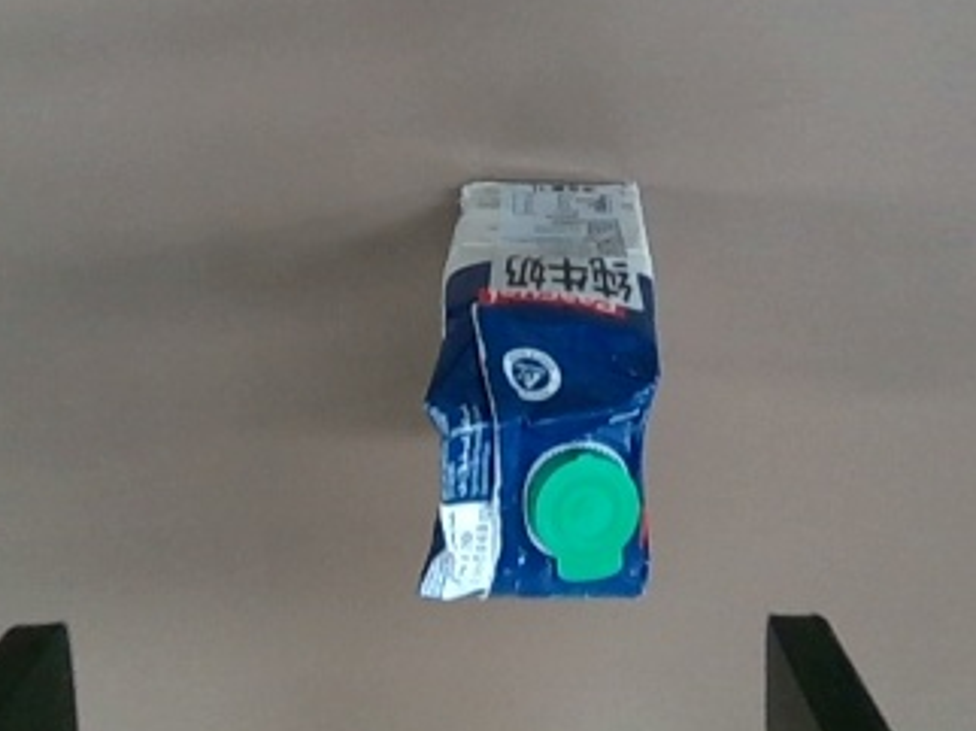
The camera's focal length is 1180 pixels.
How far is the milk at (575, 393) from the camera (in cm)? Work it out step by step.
True size: about 6.5 cm
Endpoints: (429, 388), (656, 396)
Size in the image = sqrt((656 - 429)^2 + (396 - 388)^2) = 227 px
Depth = focal length * true size / size in the image = 1180 * 6.5 / 227 = 33.8 cm
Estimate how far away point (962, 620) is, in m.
0.563
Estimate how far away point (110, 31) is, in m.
0.495
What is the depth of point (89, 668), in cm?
59.1
